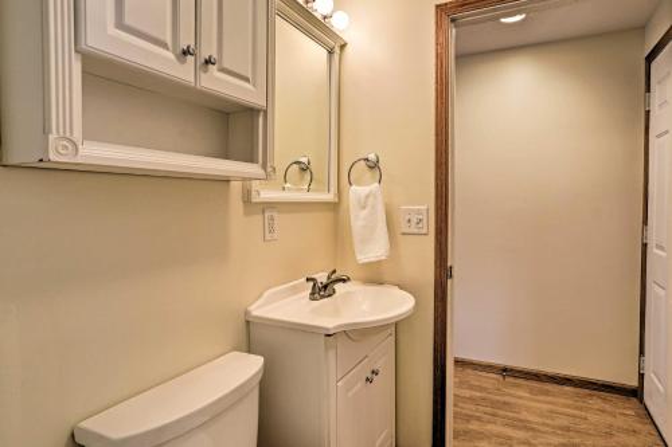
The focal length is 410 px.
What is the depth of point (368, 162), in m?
1.882
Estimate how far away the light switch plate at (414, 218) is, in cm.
180.9
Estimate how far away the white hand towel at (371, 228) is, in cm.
179.6
